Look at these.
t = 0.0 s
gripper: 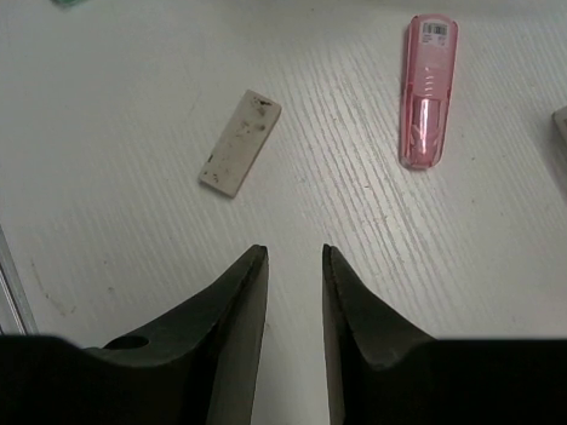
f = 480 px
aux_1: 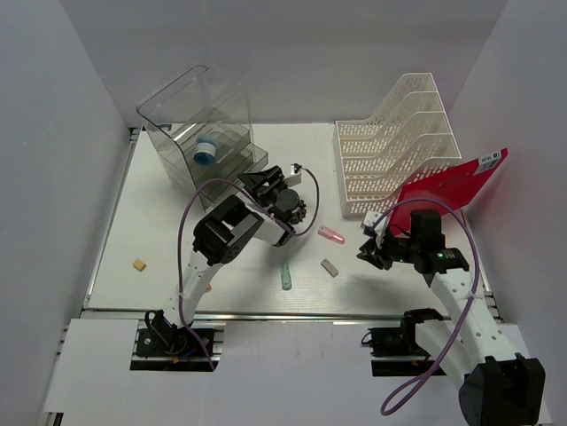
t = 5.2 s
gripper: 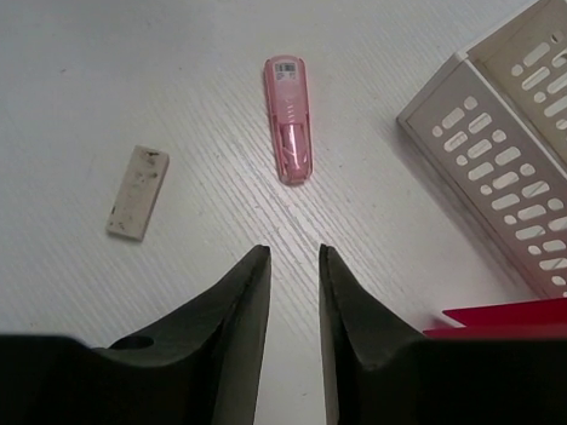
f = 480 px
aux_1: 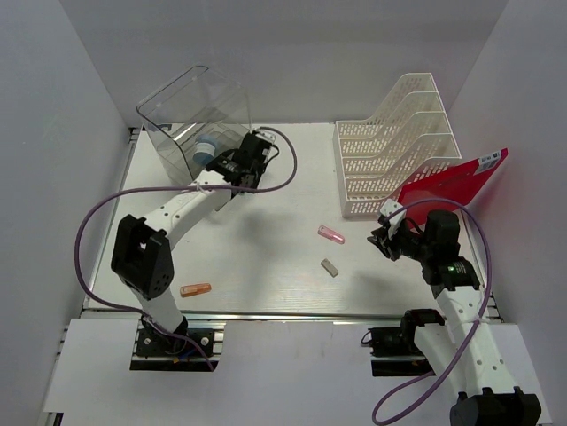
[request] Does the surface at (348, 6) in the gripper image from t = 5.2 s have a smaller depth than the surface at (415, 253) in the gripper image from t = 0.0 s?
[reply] no
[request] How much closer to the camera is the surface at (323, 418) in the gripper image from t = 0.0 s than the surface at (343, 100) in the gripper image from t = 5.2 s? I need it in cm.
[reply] 8.1
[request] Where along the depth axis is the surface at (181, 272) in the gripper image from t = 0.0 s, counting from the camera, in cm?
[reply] 25.0
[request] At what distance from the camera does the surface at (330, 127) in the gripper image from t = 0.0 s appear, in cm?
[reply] 25.8
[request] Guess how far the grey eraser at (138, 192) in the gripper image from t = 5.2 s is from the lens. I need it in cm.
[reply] 28.4
